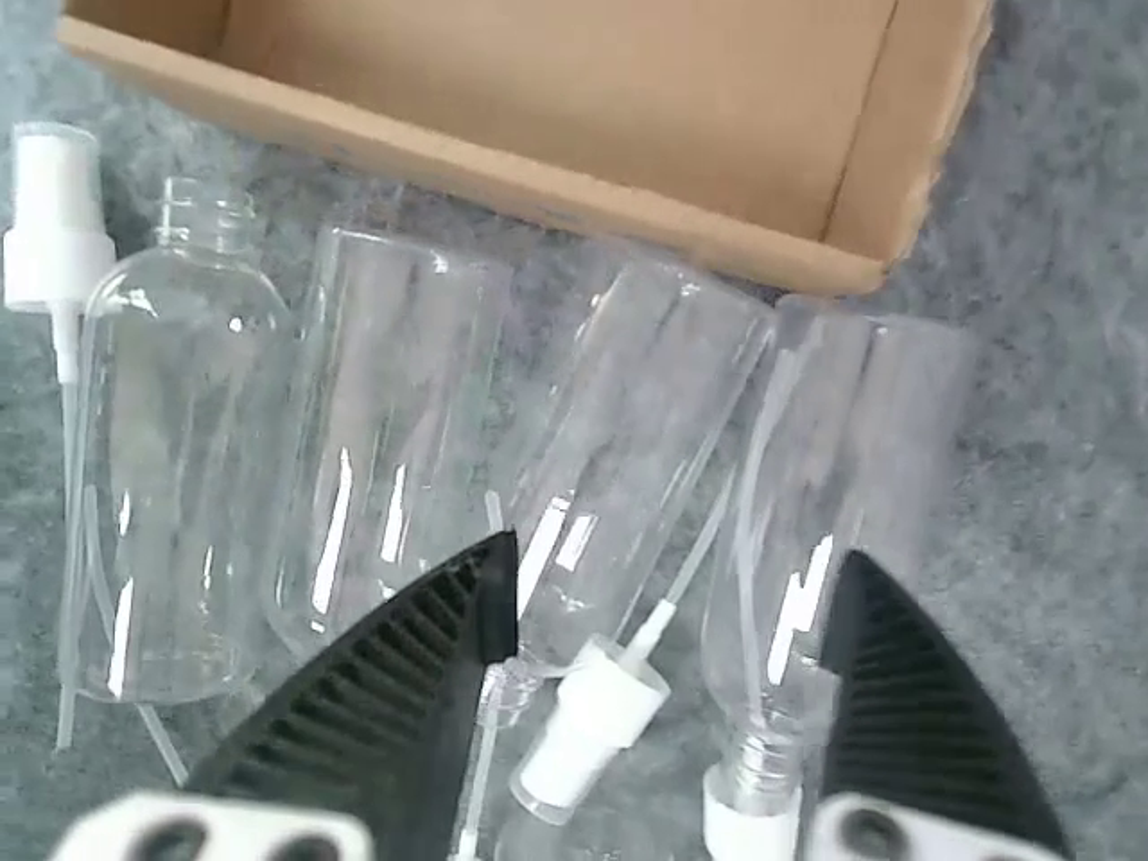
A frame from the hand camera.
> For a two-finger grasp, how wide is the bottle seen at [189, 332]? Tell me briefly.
Somewhere near 53 millimeters.
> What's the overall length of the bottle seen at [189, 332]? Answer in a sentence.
It's about 135 millimeters long.
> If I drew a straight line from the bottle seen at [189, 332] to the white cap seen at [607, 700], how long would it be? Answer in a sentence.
That's roughly 136 millimeters.
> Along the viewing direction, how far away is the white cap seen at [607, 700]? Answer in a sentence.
That's 188 millimeters.
